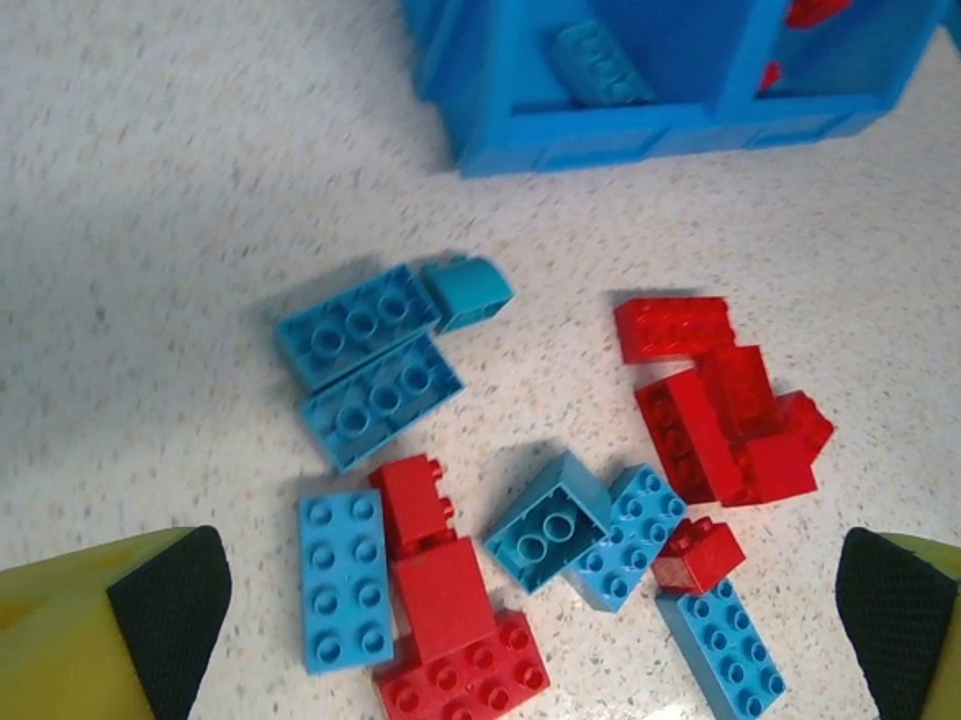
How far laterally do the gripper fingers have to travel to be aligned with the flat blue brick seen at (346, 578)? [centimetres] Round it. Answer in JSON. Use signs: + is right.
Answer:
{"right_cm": -7}
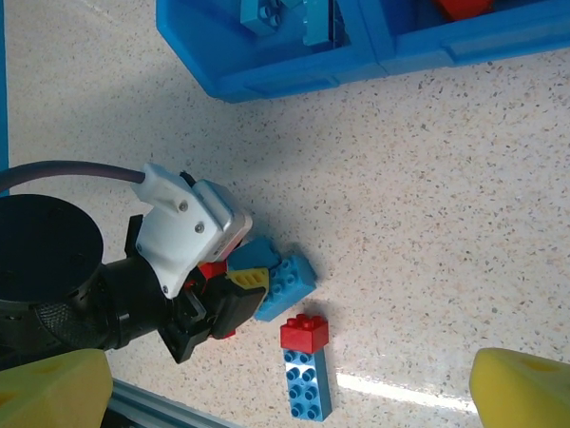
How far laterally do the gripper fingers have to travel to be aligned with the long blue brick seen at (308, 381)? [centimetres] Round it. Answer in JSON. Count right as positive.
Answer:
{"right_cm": 2}
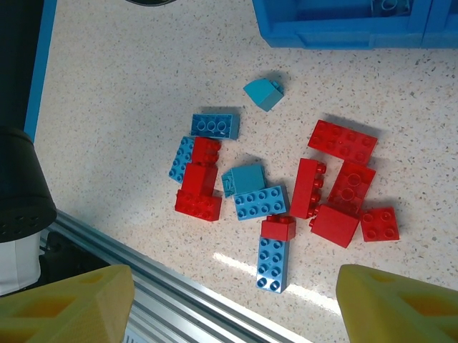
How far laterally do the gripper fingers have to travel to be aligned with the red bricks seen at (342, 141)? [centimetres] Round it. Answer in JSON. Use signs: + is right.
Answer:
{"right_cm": 12}
